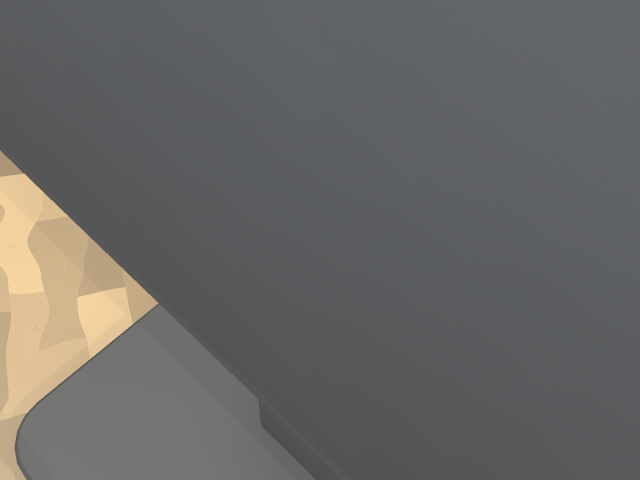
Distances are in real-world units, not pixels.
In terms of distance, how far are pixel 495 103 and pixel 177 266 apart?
0.699 feet

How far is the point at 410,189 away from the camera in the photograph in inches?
7.68

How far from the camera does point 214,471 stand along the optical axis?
0.445 m

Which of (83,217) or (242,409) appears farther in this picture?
(242,409)

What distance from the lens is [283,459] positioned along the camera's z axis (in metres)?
0.448

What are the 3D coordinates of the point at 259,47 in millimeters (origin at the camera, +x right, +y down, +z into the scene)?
(-12, -39, 204)

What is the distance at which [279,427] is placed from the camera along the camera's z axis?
433 millimetres

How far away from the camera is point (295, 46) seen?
19.3 centimetres

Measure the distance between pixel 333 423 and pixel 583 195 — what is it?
0.635ft

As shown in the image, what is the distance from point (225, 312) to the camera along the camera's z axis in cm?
34.5

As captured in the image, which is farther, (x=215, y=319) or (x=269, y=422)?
(x=269, y=422)

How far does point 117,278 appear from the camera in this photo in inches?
20.00

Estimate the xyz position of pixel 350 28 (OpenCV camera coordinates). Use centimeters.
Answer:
(0.5, -3.7, 17.5)

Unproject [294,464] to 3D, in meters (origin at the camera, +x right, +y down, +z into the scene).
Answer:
(-0.011, 0.100, 0.447)

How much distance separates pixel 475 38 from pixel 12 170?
435 mm

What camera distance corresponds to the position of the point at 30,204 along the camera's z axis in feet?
1.743

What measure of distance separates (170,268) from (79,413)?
0.132 metres

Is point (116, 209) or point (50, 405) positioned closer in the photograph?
point (116, 209)

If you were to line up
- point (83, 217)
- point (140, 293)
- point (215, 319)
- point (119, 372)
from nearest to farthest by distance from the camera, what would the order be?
point (215, 319) → point (83, 217) → point (119, 372) → point (140, 293)

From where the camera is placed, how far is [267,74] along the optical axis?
0.687 ft

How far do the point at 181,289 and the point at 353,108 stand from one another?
0.191 meters

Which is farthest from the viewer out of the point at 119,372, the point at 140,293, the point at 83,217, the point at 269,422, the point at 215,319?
the point at 140,293

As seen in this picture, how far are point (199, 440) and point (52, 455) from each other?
6.6 cm
